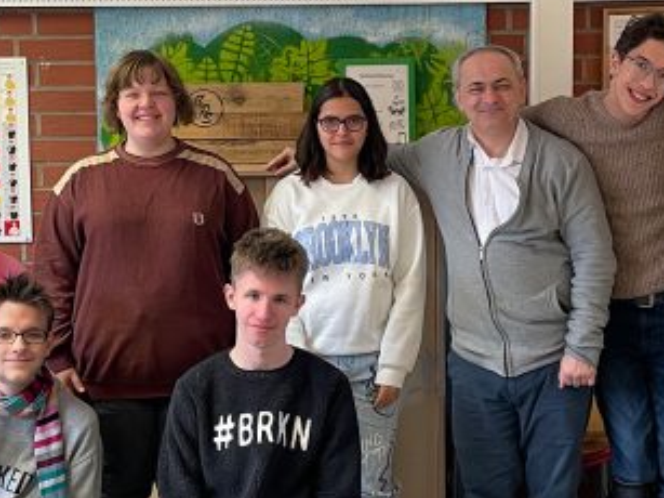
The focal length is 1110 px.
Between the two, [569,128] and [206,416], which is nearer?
[206,416]

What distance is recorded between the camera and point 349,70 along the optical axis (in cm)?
351

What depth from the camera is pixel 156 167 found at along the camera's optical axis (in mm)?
2857

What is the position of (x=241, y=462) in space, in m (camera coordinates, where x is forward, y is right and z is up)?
(2.47, -0.20, -0.47)

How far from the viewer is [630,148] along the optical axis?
2.86m

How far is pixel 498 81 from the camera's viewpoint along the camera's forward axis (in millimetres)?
2808

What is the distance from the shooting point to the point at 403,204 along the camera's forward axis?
2.95 meters

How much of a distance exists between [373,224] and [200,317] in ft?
1.67

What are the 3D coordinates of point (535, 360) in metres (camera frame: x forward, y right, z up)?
(2.84, 0.51, -0.28)

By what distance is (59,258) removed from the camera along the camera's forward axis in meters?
2.88

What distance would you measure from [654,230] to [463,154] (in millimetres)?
522

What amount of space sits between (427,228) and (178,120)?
78cm

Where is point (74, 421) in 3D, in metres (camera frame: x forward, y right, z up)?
(2.66, -0.61, -0.40)

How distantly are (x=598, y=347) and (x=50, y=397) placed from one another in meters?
1.34

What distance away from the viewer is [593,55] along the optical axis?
11.5ft

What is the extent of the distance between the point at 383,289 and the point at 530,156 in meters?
0.51

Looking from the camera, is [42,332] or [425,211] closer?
[42,332]

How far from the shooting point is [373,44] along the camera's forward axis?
11.5 feet

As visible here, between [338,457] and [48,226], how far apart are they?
994 millimetres

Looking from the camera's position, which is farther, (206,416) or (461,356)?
(461,356)

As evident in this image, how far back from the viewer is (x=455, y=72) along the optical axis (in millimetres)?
2933
